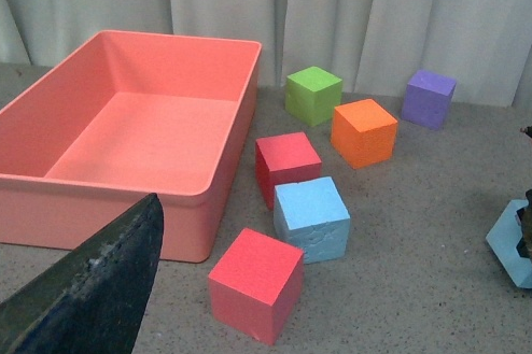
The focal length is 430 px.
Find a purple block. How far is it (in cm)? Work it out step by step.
Position in the image: (428, 90)
Edge pixels: (419, 124), (435, 73)
Apparent size = √((435 − 419)² + (124 − 73)²) = 53 px
True size ≈ 7.9 cm
Depth = focal length × true size ÷ apparent size = 430 × 7.9 ÷ 53 = 64.1 cm
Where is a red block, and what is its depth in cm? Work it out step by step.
Position in the image: (255, 281)
Edge pixels: (233, 326), (277, 240)
Apparent size = √((277 − 233)² + (326 − 240)²) = 97 px
True size ≈ 8.0 cm
Depth = focal length × true size ÷ apparent size = 430 × 8.0 ÷ 97 = 35.5 cm
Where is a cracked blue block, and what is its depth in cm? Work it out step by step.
Position in the image: (311, 214)
Edge pixels: (305, 182), (319, 260)
Apparent size = √((319 − 305)² + (260 − 182)²) = 79 px
True size ≈ 7.9 cm
Depth = focal length × true size ÷ apparent size = 430 × 7.9 ÷ 79 = 43.0 cm
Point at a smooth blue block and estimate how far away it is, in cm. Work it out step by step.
Position in the image: (505, 234)
Edge pixels: (505, 208), (515, 283)
Apparent size = √((515 − 505)² + (283 − 208)²) = 76 px
True size ≈ 7.0 cm
Depth = focal length × true size ÷ apparent size = 430 × 7.0 ÷ 76 = 39.6 cm
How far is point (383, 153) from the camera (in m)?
0.569
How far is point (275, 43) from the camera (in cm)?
69.4
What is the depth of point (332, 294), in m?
0.401
